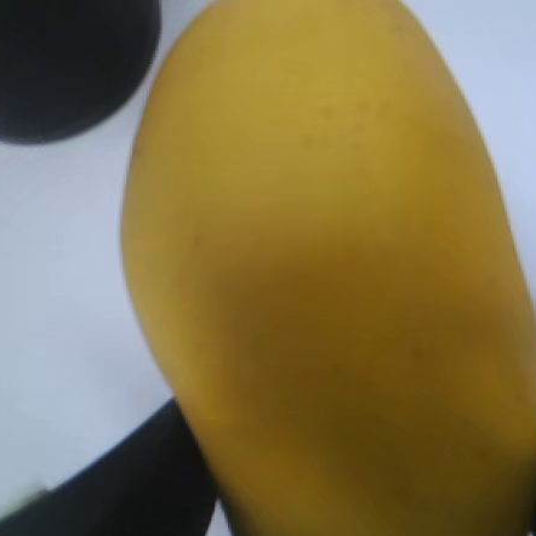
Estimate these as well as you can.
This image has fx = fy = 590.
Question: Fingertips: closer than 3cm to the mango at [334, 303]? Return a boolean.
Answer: false

